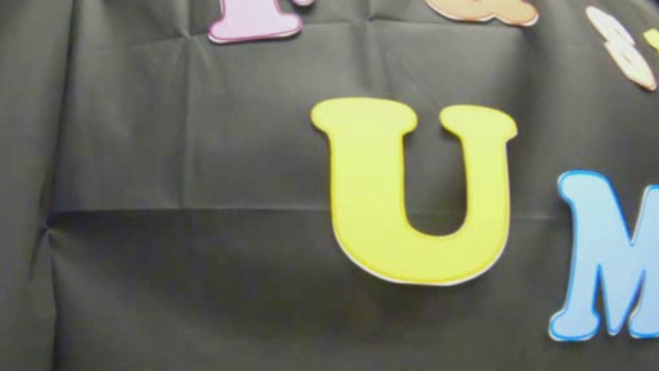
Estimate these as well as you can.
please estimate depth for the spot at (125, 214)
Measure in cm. In camera coordinates, the spot at (125, 214) has a depth of 70.9 cm.
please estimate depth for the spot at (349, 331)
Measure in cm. In camera coordinates, the spot at (349, 331) has a depth of 63.5 cm.
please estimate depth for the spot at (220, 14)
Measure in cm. In camera coordinates, the spot at (220, 14) has a depth of 84.2 cm.
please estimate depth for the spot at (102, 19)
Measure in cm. In camera coordinates, the spot at (102, 19) has a depth of 88.0 cm.
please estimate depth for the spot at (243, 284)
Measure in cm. In camera coordinates, the spot at (243, 284) has a depth of 66.3 cm.
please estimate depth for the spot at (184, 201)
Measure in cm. In camera coordinates, the spot at (184, 201) has a depth of 71.7 cm.
